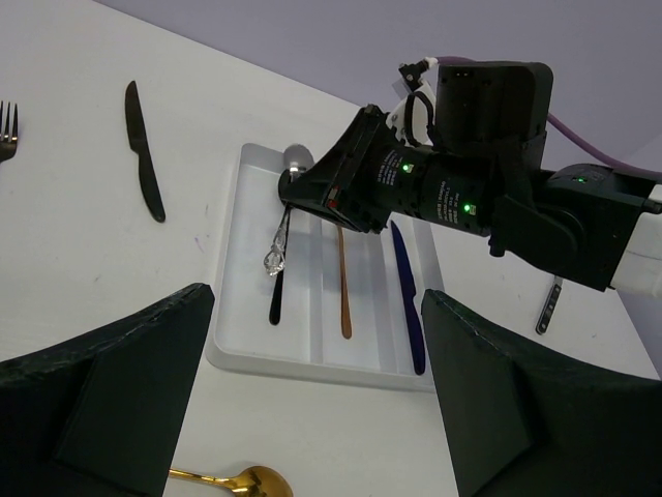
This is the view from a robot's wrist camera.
farthest of the spot at pixel 370,140 and the spot at pixel 538,126: The spot at pixel 370,140
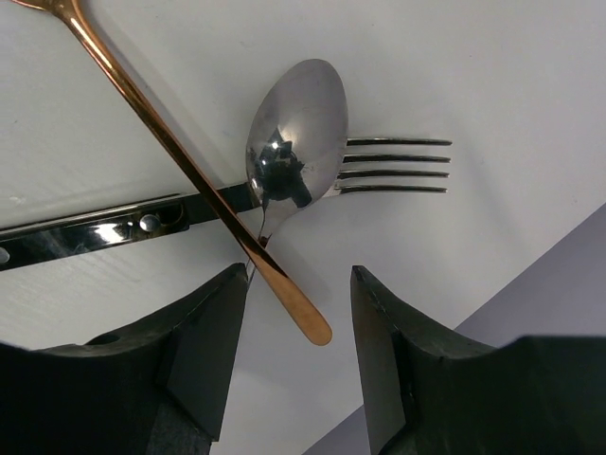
farthest of the spot at pixel 583,374 and the spot at pixel 343,27: The spot at pixel 343,27
